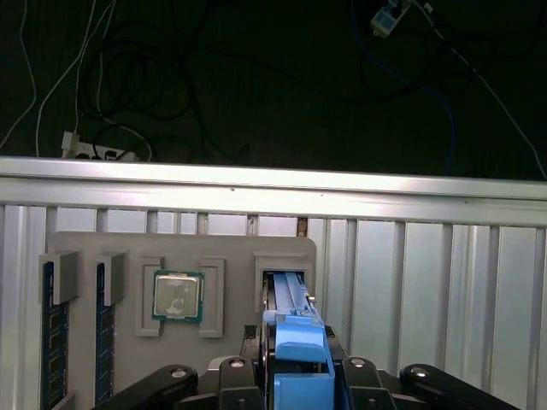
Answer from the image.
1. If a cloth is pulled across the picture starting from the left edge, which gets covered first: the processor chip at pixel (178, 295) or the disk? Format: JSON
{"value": "the processor chip"}
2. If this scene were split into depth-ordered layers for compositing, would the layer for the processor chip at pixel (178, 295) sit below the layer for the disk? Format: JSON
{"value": "yes"}
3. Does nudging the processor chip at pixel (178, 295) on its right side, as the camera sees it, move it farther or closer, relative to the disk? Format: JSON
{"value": "farther"}
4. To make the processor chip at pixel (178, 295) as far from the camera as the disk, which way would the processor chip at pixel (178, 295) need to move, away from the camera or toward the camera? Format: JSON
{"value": "toward the camera"}
